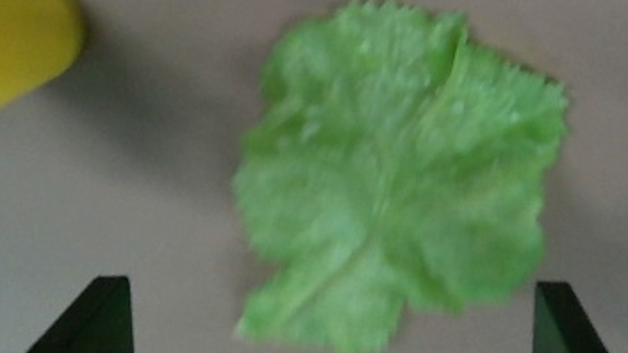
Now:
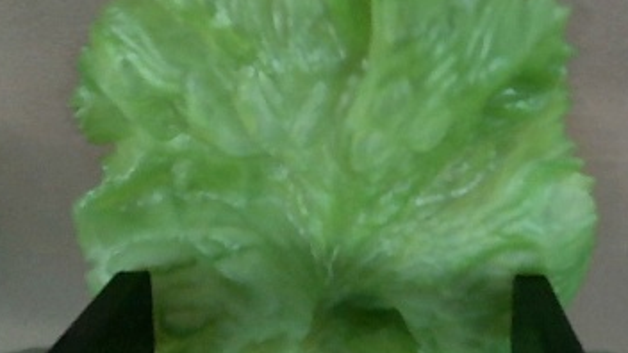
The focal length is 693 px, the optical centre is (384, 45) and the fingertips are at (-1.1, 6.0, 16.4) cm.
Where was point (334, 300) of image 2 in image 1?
[382, 229]
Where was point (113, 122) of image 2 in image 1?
[281, 88]
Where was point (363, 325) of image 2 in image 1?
[396, 249]
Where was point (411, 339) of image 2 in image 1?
[425, 265]
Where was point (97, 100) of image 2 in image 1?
[276, 74]
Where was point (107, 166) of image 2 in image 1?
[268, 114]
